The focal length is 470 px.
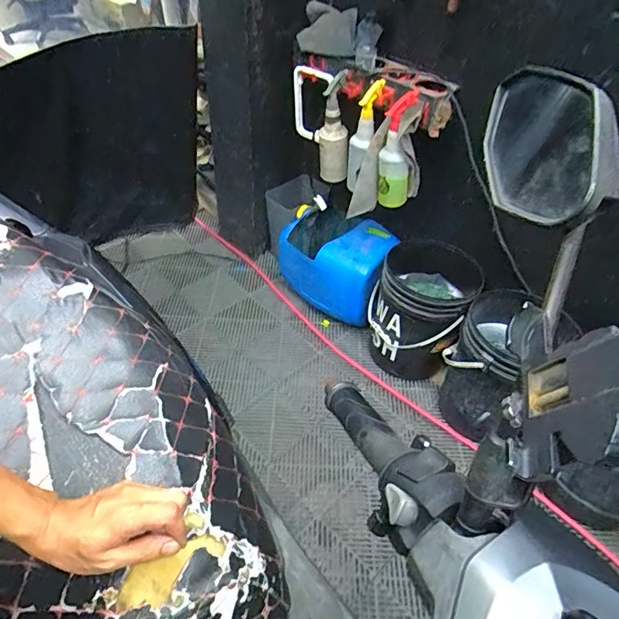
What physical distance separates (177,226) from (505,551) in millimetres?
2050

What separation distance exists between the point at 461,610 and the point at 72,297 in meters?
0.569

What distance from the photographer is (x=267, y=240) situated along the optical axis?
183.8 cm

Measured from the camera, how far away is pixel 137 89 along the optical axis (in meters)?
1.761

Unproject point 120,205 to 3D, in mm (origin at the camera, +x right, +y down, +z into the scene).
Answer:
(-749, -411, 1848)

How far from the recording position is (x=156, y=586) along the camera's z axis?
434 mm

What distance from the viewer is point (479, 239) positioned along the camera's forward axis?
4.628ft

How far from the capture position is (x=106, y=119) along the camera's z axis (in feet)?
5.730

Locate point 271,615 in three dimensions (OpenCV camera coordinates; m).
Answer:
(-0.039, 0.314, 0.478)

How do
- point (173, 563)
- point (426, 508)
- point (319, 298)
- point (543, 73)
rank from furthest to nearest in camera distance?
1. point (319, 298)
2. point (173, 563)
3. point (543, 73)
4. point (426, 508)

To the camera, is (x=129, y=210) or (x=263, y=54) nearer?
(x=263, y=54)

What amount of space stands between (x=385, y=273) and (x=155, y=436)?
3.393ft

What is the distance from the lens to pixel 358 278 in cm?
152.2

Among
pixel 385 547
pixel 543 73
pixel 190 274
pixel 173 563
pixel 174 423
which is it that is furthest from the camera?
pixel 190 274

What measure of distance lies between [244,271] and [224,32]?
32.32 inches

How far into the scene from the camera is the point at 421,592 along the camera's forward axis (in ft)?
3.619

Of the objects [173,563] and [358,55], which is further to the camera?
[358,55]

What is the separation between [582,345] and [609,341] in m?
0.012

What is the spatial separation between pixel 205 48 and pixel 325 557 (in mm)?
1669

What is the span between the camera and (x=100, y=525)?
1.333 ft

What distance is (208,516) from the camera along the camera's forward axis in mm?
485

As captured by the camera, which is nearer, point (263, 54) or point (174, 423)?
point (174, 423)

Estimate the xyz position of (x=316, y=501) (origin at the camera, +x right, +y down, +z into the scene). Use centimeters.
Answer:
(2.0, 52.1, 126.2)
